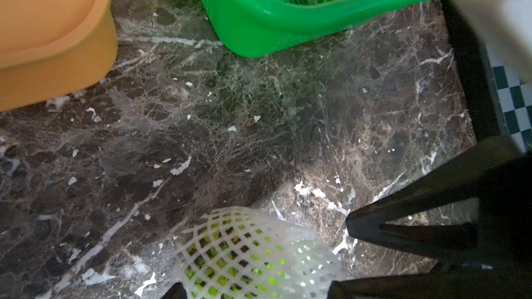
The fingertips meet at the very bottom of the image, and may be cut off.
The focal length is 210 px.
> How far ahead of the fingertips is the green basket at (x=261, y=21), measured along the gripper's pointing direction?
1: 8.2 cm 2: 19.7 cm 3: 12.7 cm
1
> Tell me the sideways distance I'd have to cover to line up with the green basket at (x=261, y=21).
Right: 0.4 cm
> Looking through the gripper camera, what's the vertical distance between the gripper's aim line and the green basket at (x=261, y=21)?
1: up: 10.5 cm 2: down: 10.5 cm
1
